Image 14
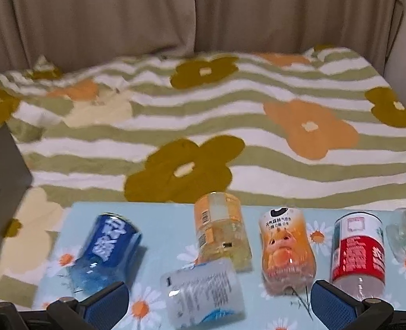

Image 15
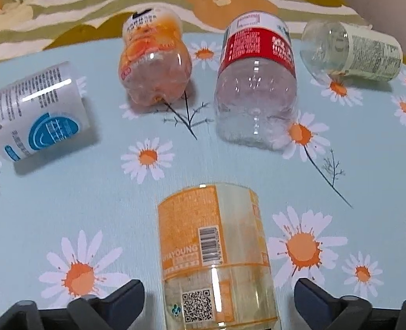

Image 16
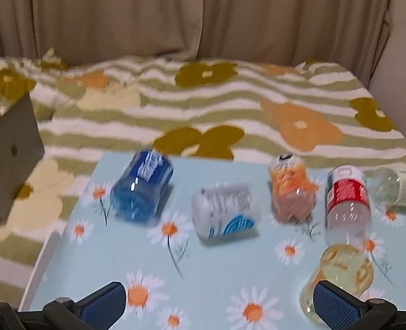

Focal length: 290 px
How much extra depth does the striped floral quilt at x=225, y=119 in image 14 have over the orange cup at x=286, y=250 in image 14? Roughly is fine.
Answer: 538 mm.
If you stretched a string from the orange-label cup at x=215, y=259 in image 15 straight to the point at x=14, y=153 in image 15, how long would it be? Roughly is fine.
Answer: 167 mm.
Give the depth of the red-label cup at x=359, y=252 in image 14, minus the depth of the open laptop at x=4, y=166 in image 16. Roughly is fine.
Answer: -332 mm.
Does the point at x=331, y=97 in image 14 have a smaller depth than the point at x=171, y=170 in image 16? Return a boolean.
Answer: False
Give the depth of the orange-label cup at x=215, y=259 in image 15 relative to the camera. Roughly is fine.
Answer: 123 mm.
